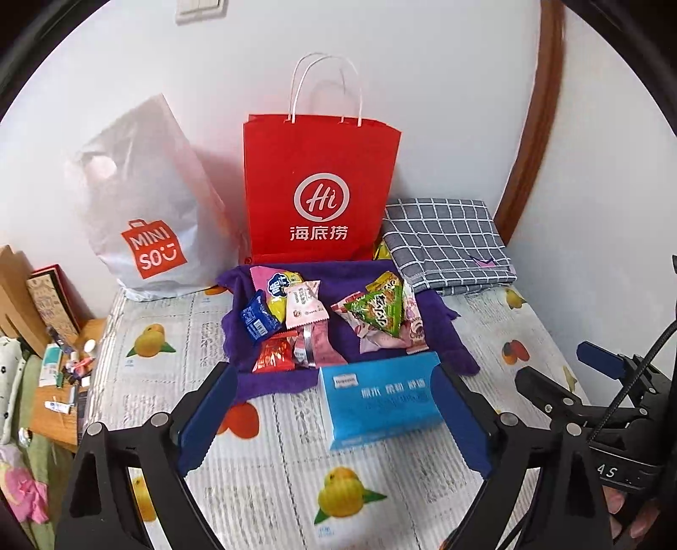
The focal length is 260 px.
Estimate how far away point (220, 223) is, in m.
0.368
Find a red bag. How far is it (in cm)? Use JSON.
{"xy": [318, 176], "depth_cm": 34.4}
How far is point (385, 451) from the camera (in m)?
0.270
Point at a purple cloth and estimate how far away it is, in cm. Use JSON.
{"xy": [342, 279], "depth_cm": 46.3}
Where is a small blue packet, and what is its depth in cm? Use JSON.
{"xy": [257, 317], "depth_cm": 34.6}
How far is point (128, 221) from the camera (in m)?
0.267
